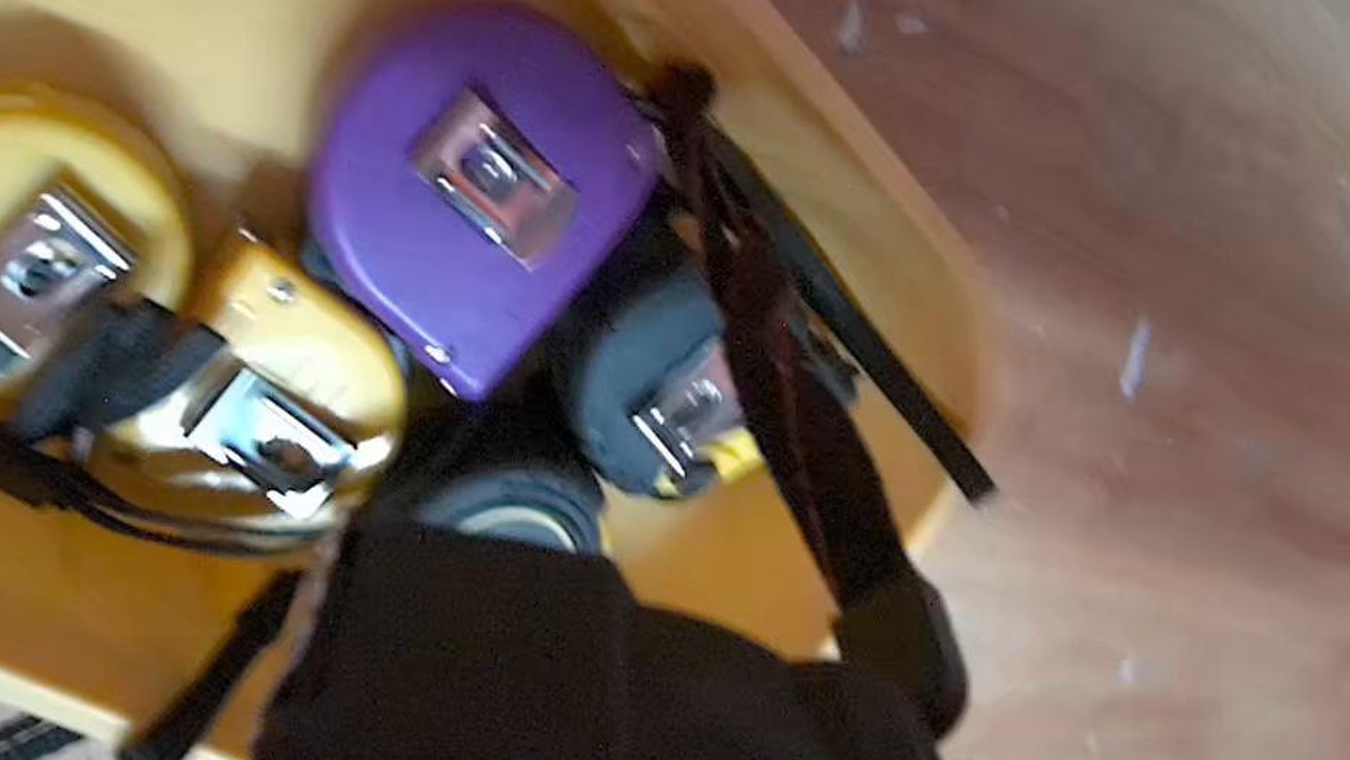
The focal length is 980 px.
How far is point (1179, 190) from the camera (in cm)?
32.8
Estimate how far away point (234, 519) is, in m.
0.205
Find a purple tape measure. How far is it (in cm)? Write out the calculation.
Position in the image: (486, 156)
Endpoints: (360, 300), (589, 50)
Size in the image = √((589 - 360)² + (300 - 50)²) = 339 px
Real size ≈ 6.8 cm
Distance = focal length · real size / size in the image = 980 · 6.8 / 339 = 19.7 cm
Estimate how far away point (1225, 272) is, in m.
0.351
